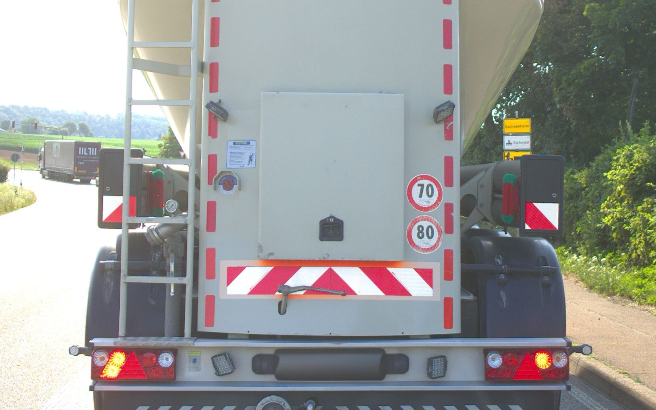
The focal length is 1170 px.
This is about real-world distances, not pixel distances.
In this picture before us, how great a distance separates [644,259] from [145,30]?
12556 millimetres

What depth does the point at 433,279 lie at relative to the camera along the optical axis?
5945mm

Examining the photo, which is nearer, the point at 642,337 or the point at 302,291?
the point at 302,291

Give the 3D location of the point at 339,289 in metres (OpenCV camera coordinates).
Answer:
(0.07, 0.44, 5.86)

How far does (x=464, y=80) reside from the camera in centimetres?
623

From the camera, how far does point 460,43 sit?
6.10 meters

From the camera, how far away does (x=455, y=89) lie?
240 inches

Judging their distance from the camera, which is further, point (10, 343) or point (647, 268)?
point (647, 268)

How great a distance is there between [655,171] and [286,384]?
43.8ft

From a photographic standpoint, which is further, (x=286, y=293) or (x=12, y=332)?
(x=12, y=332)

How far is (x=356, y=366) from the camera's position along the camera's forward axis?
5946 millimetres

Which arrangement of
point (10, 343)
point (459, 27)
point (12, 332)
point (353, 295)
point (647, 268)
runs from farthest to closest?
point (647, 268)
point (12, 332)
point (10, 343)
point (459, 27)
point (353, 295)

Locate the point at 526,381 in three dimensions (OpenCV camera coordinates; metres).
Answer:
(0.95, 0.85, 5.55)

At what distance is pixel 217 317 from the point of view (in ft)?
19.3

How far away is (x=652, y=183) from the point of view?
713 inches

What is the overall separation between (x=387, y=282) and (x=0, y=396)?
12.1 ft

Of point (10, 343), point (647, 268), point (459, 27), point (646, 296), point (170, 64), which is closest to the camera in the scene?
point (459, 27)

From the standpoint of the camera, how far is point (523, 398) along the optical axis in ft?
19.1

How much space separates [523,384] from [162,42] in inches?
109

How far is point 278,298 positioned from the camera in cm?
590

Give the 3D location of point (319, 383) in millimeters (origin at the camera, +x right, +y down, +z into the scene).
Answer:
(-29, 913, 5876)

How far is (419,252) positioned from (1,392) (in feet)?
12.8

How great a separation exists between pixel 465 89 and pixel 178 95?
1.83m
